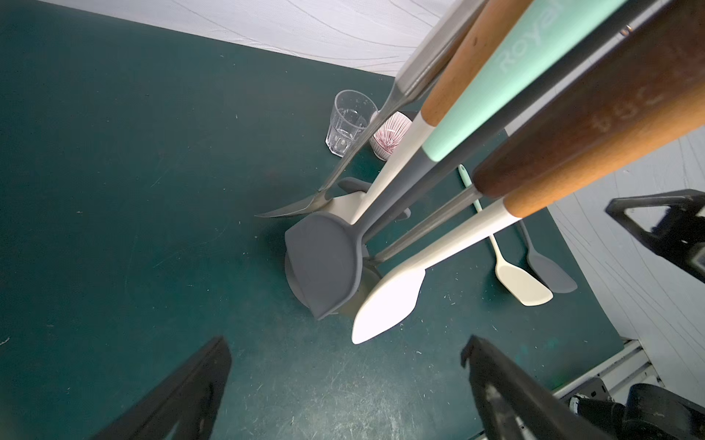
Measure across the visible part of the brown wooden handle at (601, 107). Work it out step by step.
Real size ≈ 2.0 cm
Edge pixels: (577, 79), (622, 132)
Size in the image = √((622 − 577)² + (132 − 79)²) = 70 px
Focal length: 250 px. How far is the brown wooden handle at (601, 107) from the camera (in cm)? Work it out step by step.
Depth = focal length × real size ÷ size in the image = 250 × 2.0 ÷ 70 = 7.1 cm
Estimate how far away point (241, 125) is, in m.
0.433
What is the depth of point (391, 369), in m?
0.354
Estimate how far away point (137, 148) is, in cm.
35.5
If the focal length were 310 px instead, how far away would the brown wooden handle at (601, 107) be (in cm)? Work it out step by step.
Depth = focal length × real size ÷ size in the image = 310 × 2.0 ÷ 70 = 8.9 cm
